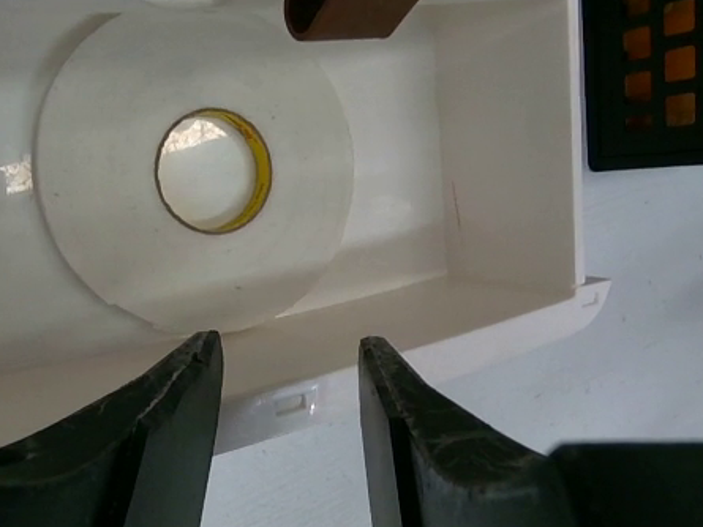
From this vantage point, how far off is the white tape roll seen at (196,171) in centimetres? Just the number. 22.2
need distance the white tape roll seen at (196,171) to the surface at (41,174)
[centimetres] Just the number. 5.2
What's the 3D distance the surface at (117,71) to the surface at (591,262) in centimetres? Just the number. 26.1
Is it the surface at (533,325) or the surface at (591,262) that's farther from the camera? surface at (591,262)
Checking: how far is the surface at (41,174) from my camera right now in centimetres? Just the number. 19.3
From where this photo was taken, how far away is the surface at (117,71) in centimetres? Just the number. 20.4
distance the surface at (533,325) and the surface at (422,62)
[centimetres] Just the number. 12.7
